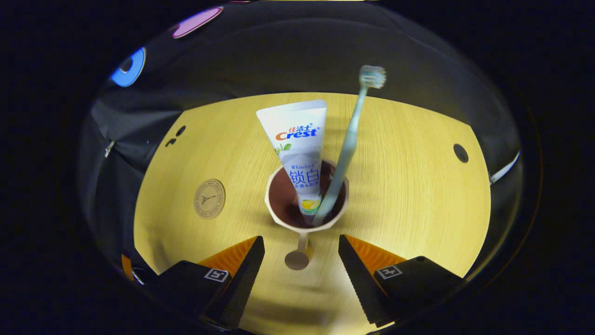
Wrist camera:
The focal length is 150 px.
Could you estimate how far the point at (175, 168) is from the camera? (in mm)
Roughly 325 mm from the viewpoint.

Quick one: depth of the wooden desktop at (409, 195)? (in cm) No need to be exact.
Depth: 18 cm.

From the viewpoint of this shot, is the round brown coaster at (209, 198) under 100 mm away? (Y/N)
N

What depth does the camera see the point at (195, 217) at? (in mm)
It's roughly 242 mm from the lens.

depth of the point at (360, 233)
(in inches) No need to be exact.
7 in from the camera.

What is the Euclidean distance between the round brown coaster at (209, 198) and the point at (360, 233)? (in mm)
Close to 274 mm.

